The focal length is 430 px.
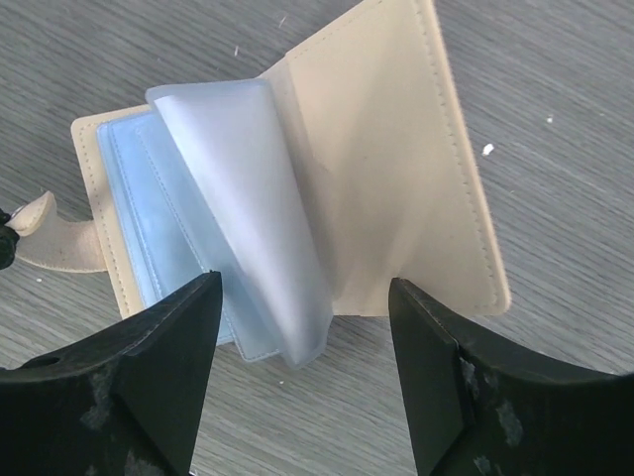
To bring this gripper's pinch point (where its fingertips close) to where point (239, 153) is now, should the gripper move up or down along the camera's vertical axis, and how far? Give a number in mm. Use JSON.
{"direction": "up", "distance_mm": 45}

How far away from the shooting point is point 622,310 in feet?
0.621

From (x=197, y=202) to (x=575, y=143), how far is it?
0.521 feet

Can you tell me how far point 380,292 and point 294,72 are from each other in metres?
0.086

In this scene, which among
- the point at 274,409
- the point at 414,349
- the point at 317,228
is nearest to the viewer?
the point at 414,349

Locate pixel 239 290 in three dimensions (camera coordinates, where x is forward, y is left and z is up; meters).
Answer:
(0.150, 0.027, -0.018)

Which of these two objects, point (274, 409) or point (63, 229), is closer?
point (63, 229)

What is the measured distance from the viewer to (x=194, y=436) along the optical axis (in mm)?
119

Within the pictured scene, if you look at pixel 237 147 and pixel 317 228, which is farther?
pixel 317 228

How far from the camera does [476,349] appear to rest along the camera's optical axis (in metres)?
0.084

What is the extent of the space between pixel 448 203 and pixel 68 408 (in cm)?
10.9

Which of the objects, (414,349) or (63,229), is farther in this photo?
(63,229)

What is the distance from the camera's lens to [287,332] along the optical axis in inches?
5.64

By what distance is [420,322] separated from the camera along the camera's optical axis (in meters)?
0.108

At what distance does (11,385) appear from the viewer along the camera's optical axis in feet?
0.150

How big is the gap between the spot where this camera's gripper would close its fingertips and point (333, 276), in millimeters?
23

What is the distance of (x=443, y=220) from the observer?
133 millimetres

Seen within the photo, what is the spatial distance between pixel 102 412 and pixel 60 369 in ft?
0.034

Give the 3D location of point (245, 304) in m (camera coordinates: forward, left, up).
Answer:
(0.151, 0.025, -0.024)

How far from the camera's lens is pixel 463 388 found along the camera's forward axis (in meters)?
0.078

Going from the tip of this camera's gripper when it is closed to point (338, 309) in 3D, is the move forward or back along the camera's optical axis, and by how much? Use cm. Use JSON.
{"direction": "forward", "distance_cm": 2.3}

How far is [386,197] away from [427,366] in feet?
0.202

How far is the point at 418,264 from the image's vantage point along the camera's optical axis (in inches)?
5.62

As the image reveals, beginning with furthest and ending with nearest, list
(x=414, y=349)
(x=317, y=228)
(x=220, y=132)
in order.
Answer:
(x=317, y=228) → (x=220, y=132) → (x=414, y=349)

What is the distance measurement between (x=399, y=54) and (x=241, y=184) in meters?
0.062

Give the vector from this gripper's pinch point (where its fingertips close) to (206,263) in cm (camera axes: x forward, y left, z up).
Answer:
(0.7, 3.5, 0.8)

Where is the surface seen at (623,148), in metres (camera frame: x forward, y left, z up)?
(0.185, -0.132, 0.039)
